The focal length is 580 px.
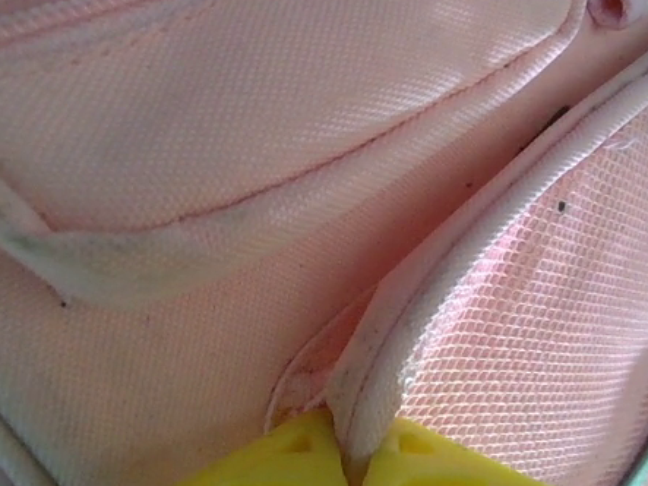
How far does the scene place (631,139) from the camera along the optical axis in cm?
11.6

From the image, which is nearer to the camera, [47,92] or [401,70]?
[47,92]

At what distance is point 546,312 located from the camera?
0.106 meters

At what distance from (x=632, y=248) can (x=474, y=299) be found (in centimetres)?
5.3

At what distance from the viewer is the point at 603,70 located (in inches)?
5.04

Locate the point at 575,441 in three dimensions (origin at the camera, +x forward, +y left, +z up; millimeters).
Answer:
(122, -55, -43)

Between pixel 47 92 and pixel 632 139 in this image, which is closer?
pixel 47 92

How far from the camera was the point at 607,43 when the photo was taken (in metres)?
0.128

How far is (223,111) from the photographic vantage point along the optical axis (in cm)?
7.1

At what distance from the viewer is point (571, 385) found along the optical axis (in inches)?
4.61

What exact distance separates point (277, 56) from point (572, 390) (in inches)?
3.56

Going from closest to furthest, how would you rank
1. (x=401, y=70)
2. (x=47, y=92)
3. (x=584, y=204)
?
(x=47, y=92)
(x=401, y=70)
(x=584, y=204)

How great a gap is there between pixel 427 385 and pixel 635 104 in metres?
0.075

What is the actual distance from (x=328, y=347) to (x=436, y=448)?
0.077 ft

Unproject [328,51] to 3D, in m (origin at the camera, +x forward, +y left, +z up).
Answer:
(0.078, -0.001, 0.026)

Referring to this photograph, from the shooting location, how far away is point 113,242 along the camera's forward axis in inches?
2.54

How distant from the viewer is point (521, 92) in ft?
0.365

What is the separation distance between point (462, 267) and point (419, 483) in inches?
1.34

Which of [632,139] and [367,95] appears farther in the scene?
[632,139]

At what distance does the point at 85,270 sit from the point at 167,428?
29 millimetres

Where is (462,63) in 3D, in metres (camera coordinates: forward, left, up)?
(0.091, -0.022, 0.029)

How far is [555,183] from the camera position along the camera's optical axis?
102mm

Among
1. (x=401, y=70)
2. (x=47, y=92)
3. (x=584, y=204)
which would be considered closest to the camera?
(x=47, y=92)
